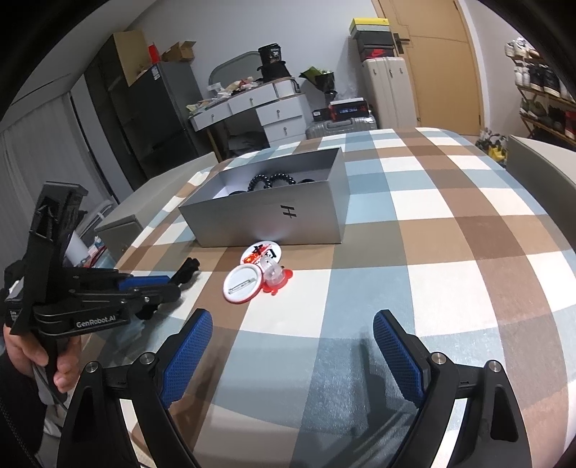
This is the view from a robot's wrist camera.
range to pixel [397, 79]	1.031 m
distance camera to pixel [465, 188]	0.212 m
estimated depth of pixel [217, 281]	0.214 m
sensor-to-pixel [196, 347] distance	0.089 m
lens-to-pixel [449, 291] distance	0.131 m
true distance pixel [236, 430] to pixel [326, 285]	0.126 m
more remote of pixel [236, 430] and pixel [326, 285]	pixel [326, 285]
